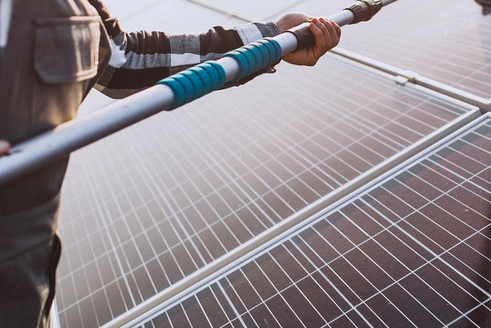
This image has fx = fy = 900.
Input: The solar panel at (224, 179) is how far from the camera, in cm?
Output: 193.8 centimeters.
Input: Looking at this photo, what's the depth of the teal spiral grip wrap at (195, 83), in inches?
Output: 56.9 inches.
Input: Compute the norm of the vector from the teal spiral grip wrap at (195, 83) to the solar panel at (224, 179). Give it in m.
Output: 0.531 meters.
